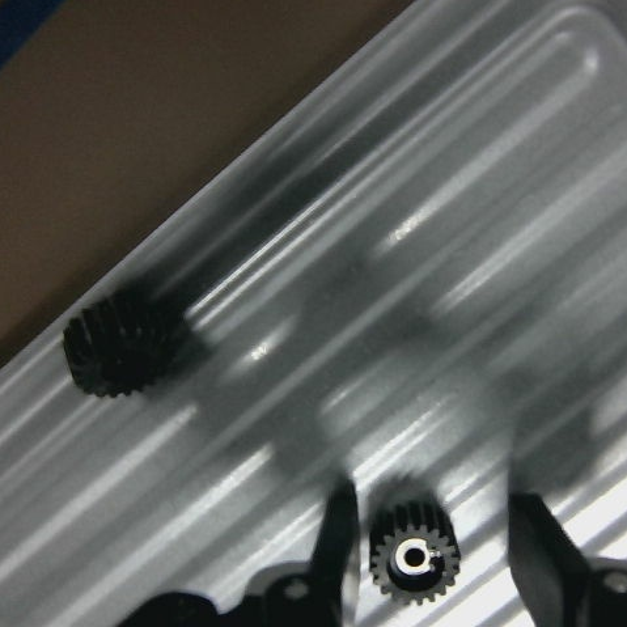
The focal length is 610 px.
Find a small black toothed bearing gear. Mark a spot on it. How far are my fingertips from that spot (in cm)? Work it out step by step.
Where the fingertips would meet: at (434, 532), depth ≈ 16.0 cm
Small black toothed bearing gear: at (121, 346), depth ≈ 13.1 cm
Forward = object depth - fingertip depth = 13.1 - 16.0 = -2.9 cm
Right of the fingertips ≈ -6.9 cm
Down from the fingertips ≈ -5.0 cm
Straight-line distance = sqrt(forward^2 + right^2 + down^2) = sqrt((-2.9)^2 + (-6.9)^2 + (-5.0)^2) = 9.0 cm
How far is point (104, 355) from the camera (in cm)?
13.0
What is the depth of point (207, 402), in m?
0.15
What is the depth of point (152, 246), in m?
0.14
